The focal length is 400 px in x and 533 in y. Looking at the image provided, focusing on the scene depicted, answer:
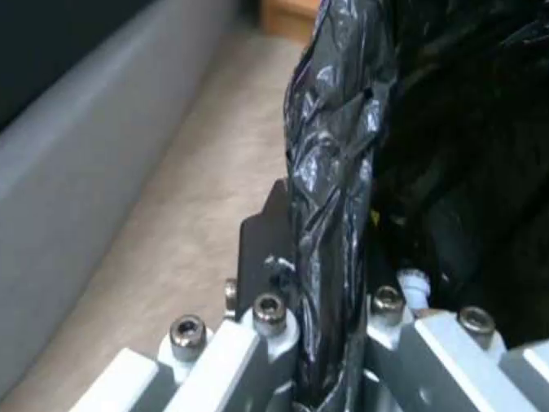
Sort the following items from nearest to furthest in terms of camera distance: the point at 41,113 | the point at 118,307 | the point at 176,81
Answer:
the point at 41,113, the point at 118,307, the point at 176,81

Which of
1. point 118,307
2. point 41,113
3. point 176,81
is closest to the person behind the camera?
point 41,113

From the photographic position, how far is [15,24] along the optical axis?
1.103ft

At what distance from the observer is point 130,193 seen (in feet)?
1.802

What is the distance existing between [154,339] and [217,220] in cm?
15.7

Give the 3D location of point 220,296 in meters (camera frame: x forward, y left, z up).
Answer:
(0.477, 0.067, -0.083)

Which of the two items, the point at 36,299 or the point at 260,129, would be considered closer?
the point at 36,299

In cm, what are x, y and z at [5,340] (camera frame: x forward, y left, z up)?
(36.6, 26.5, -9.9)

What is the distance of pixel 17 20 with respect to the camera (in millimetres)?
338

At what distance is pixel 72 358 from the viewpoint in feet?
1.384

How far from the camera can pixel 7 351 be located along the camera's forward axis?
37.2 centimetres

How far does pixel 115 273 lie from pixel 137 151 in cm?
13.0

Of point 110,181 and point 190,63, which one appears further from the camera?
point 190,63

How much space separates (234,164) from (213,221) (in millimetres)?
96

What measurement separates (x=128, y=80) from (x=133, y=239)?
16.0 centimetres

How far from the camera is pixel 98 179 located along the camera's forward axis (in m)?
0.457

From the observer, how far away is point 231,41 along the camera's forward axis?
32.95 inches

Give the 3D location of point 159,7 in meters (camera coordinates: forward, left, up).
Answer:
(0.529, 0.157, 0.202)

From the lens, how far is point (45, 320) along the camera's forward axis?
415 millimetres

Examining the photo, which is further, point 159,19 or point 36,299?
point 159,19

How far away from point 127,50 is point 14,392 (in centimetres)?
31.5

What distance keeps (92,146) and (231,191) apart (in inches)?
8.16

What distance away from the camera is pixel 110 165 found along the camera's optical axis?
0.475 metres
